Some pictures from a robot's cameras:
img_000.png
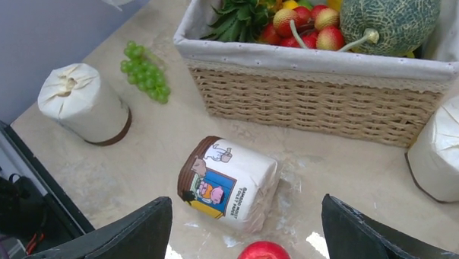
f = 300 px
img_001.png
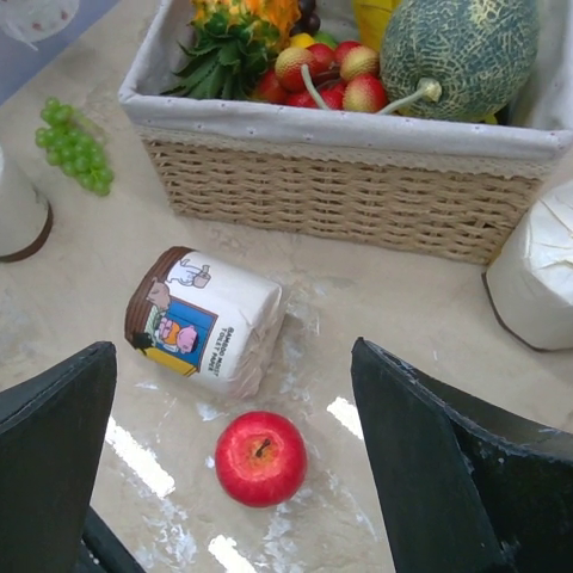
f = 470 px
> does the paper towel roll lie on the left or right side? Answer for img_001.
right
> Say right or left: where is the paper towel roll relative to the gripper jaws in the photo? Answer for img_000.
right
